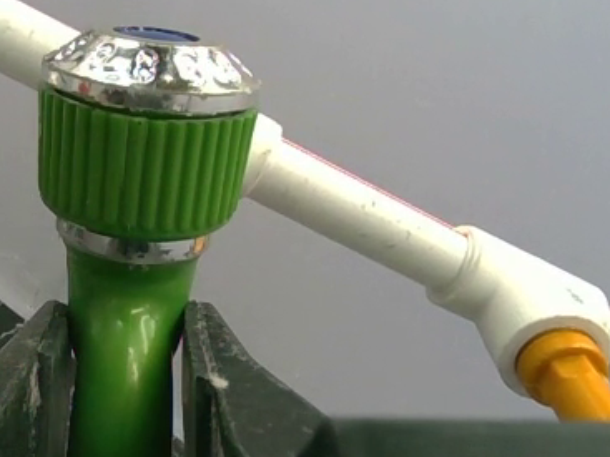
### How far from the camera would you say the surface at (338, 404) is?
71.5 centimetres

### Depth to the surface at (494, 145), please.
64.5 centimetres

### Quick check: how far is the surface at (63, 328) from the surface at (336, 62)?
56.5 centimetres

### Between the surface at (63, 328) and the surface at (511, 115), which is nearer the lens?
The surface at (63, 328)

